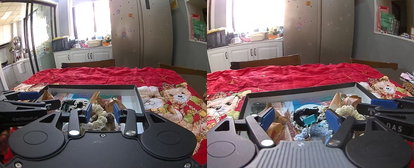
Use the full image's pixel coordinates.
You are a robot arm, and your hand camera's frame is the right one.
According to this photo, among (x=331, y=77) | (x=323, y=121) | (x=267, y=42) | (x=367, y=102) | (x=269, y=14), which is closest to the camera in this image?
(x=323, y=121)

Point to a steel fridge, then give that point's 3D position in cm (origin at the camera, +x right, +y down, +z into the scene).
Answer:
(319, 24), at (11.2, -71.3, 123.9)

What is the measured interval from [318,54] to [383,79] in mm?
1034

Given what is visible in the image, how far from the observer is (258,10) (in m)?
1.631

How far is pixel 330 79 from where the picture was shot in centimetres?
44.9

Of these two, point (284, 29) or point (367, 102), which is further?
point (284, 29)

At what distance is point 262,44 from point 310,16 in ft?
2.649

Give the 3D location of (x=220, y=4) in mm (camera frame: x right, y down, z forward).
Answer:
(-1662, -1512, 1270)

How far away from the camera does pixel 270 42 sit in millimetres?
1538

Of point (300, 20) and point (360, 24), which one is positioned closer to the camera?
point (300, 20)

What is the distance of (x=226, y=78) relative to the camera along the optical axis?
15.36 inches

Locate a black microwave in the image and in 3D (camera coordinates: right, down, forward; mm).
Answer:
(215, 38), at (-1520, -735, 1276)

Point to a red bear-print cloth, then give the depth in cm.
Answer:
(287,76), 43.1 cm

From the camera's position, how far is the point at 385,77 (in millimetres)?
460

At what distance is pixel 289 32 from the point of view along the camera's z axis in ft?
3.989

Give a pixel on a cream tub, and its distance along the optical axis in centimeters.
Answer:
(257,36), 152.5 centimeters

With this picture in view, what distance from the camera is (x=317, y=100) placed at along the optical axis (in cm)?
30.1

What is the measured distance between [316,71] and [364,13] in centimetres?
126.7

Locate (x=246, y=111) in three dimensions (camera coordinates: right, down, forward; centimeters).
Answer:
(-14.2, 6.3, 22.1)

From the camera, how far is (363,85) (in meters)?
0.396

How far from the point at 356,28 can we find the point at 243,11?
1973 millimetres
